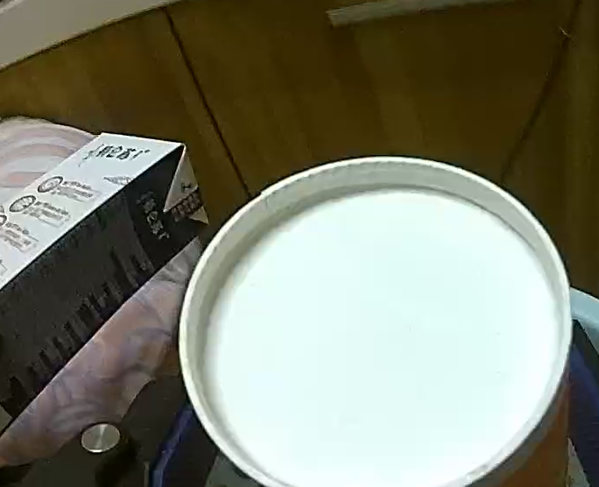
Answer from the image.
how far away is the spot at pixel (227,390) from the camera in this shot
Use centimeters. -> 8.9 cm
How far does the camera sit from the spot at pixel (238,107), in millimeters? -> 431 mm
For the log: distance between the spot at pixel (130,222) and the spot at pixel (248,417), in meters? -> 0.109 m
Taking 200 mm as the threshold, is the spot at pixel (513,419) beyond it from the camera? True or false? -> false
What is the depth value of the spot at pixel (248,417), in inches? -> 3.4 in
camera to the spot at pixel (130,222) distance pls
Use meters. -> 0.177 m
